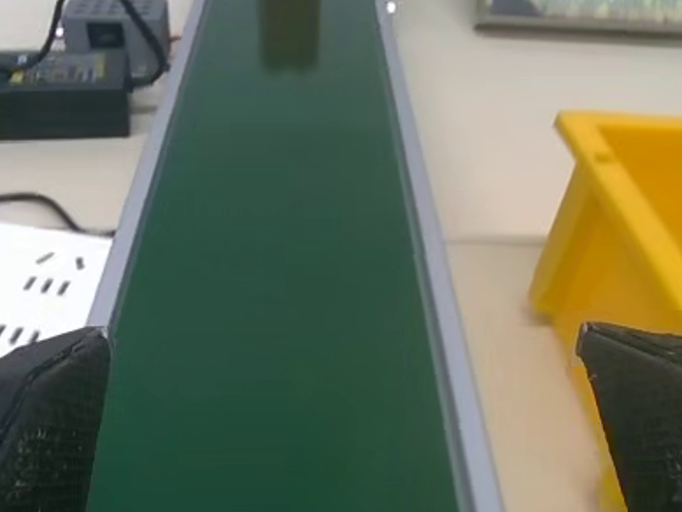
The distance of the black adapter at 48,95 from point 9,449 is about 32.9 cm.
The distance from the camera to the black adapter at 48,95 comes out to 35.2 cm.
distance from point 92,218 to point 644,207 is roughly 23.4 cm
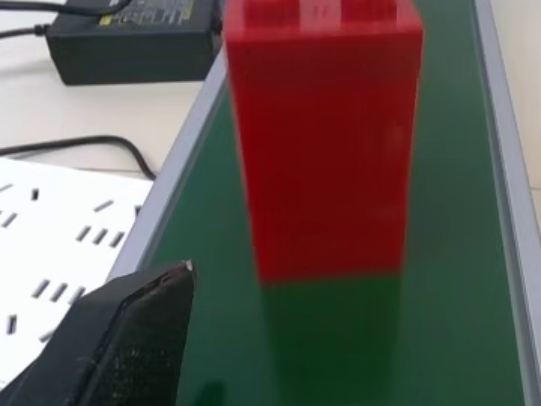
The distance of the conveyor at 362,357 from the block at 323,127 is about 4.3 cm.
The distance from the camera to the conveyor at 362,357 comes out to 10.9 cm.
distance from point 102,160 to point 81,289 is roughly 11.1 cm
